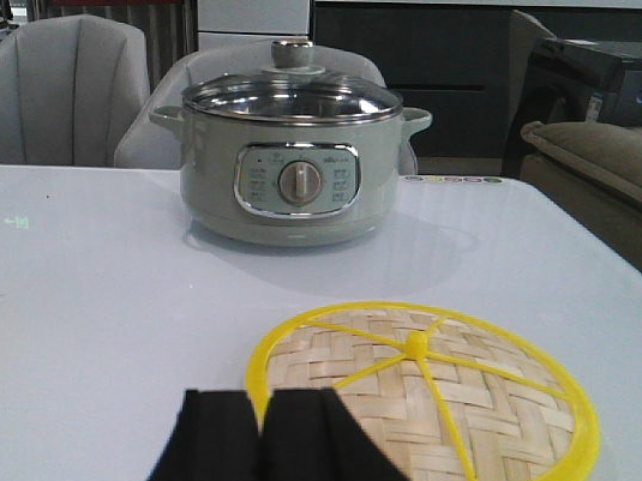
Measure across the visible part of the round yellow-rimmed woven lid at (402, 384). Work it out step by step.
True span ≈ 21.8 cm
Edges: (282, 323), (586, 479)
Span in the image = √((586 - 282)² + (479 - 323)²) = 342 px
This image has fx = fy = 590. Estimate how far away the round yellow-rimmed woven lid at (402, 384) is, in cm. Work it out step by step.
Depth = focal length × true span / span in the image = 590 × 21.8 / 342 = 37.6 cm
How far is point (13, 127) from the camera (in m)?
1.51
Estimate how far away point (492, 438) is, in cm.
33.4
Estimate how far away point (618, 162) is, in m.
1.30
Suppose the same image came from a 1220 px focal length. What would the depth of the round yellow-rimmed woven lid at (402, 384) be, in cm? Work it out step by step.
Depth = focal length × true span / span in the image = 1220 × 21.8 / 342 = 77.8 cm
